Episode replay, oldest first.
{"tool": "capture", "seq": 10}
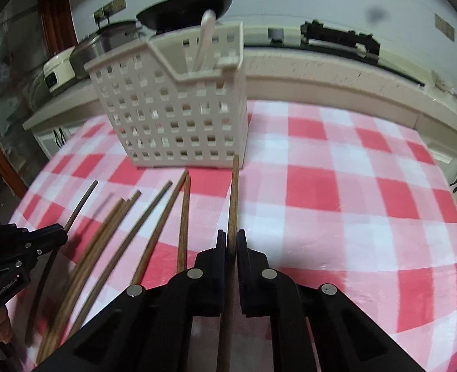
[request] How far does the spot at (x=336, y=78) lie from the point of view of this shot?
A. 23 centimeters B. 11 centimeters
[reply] A
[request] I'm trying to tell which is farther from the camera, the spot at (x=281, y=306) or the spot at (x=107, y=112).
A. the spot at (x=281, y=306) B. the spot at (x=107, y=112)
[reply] B
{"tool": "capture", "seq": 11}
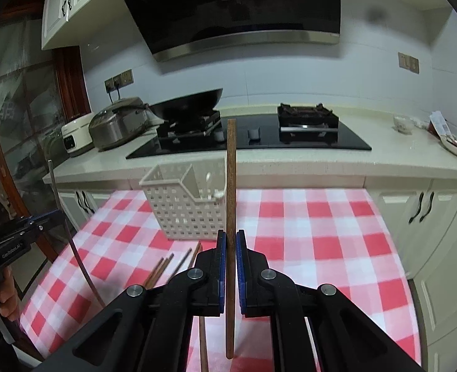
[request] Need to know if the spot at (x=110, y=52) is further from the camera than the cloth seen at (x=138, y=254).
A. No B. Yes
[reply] B
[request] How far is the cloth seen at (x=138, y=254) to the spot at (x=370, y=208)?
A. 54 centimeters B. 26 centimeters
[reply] A
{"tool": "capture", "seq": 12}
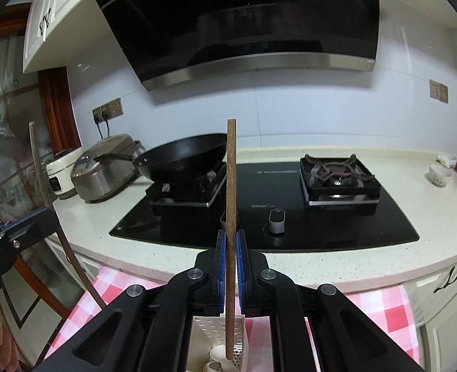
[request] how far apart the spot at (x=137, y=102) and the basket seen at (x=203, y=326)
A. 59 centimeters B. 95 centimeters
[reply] B
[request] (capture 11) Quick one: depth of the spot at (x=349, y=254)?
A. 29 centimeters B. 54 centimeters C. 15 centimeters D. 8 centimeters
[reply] A
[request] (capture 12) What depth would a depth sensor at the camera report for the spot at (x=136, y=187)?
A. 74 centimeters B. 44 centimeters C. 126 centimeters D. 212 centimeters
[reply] A
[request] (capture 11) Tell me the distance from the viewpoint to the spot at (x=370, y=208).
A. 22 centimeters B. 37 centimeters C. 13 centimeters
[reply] B
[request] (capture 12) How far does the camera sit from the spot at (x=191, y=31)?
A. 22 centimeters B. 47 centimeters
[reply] B
